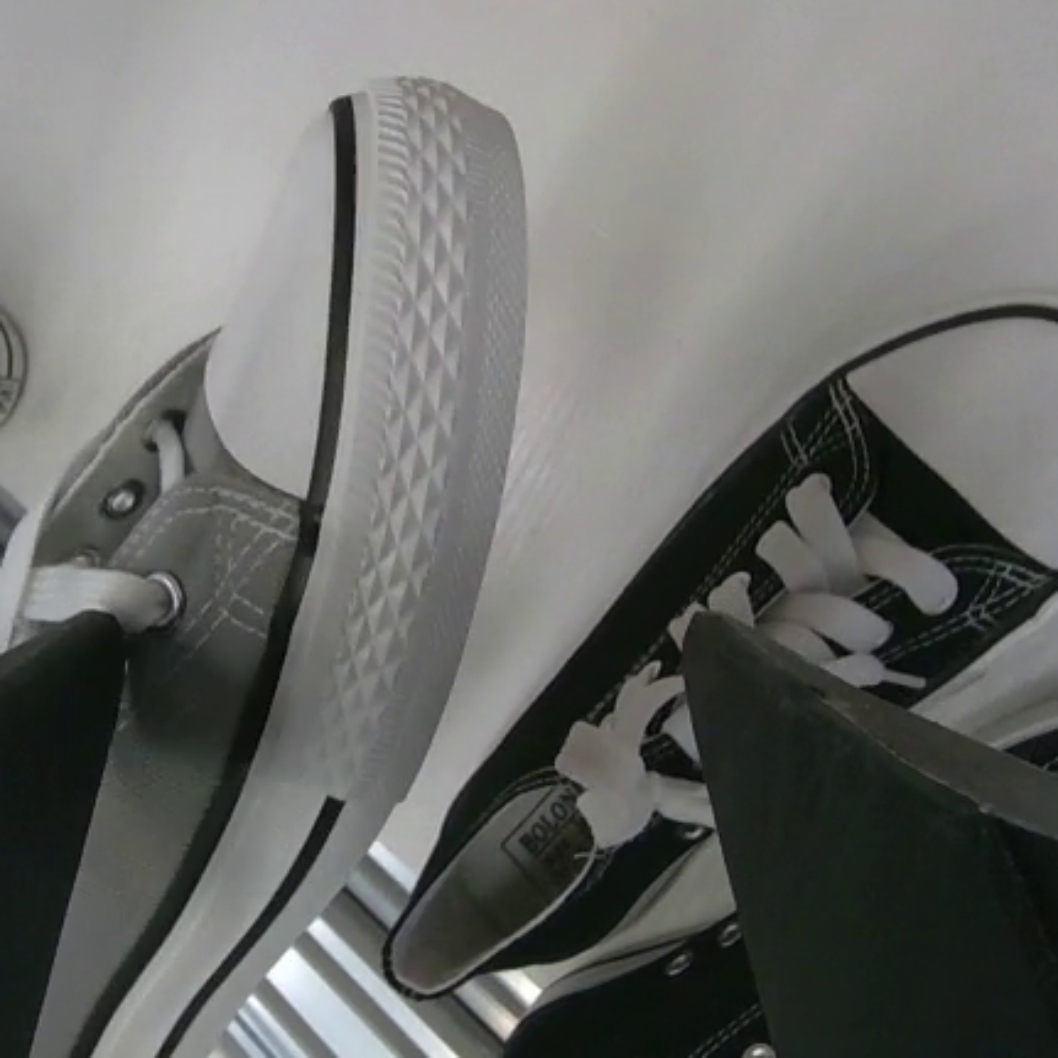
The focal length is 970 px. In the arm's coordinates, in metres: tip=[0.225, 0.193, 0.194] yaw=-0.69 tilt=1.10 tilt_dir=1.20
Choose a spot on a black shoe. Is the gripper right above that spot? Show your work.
Black shoe: pixel (914, 519)
Going straight down, the gripper lands at: (402, 627)
Offset right in the picture ≈ 0.064 m
Offset up in the picture ≈ 0.026 m
Picture right, in the arm's axes = (cos(yaw), sin(yaw)) = (cos(-0.69), sin(-0.69)) = (0.771, -0.637)
Picture up, in the arm's axes = (-sin(yaw), cos(yaw)) = (0.637, 0.771)
Move = offset right * picture right + offset up * picture up = 0.064 * (0.771, -0.637) + 0.026 * (0.637, 0.771) = (0.066, -0.021) m
Goal = tip + move = (0.225, 0.193) + (0.066, -0.021) = (0.291, 0.172) m
Distance to move = sqrt(0.066^2 + (-0.021)^2) = 0.069 m
Lined up (within 0.02 m)? 0.069 >= 0.02, so no
